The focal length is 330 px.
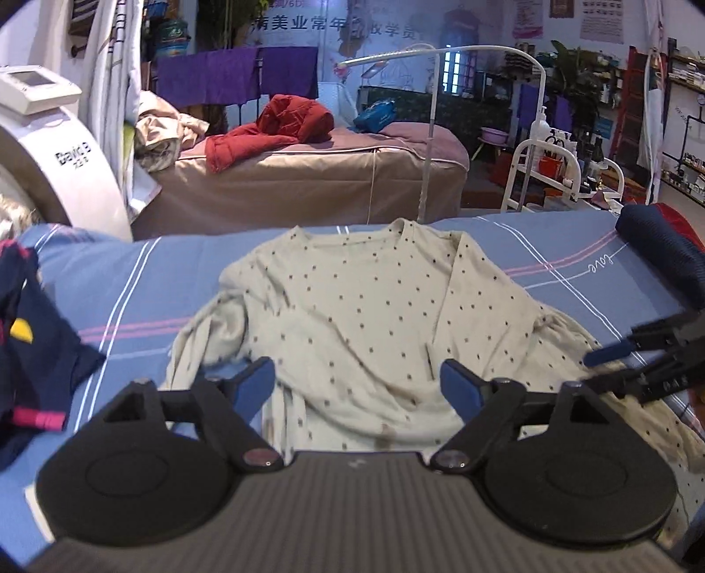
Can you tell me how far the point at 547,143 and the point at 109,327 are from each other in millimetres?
1314

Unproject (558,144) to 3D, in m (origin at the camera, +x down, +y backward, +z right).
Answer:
(-0.527, -0.991, 0.769)

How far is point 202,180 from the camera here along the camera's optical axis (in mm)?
988

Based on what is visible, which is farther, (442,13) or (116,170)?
(442,13)

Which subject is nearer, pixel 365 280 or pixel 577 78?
pixel 365 280

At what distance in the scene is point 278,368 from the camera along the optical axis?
269 millimetres

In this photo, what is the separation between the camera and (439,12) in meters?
2.99

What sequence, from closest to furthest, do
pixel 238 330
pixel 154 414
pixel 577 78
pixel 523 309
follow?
pixel 154 414
pixel 238 330
pixel 523 309
pixel 577 78

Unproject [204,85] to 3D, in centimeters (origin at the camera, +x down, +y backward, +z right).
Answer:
(-118.4, -155.3, -90.1)

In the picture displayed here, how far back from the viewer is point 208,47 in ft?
7.62

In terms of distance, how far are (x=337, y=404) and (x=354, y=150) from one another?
104.1 centimetres

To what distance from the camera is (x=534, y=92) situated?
2212 millimetres

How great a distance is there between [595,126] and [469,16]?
2258 mm

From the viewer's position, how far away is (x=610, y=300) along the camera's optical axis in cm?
39.7

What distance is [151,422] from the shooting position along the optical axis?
0.204 feet

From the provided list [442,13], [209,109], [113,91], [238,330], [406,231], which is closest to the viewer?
[238,330]

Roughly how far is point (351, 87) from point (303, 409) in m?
3.75

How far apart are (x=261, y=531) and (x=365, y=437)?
219 mm

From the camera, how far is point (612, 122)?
7.182 feet

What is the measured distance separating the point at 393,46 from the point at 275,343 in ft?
13.44

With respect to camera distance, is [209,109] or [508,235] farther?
[209,109]

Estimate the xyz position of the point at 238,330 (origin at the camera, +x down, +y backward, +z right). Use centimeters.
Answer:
(4.3, -28.9, -10.7)

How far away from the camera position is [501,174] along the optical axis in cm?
274.9
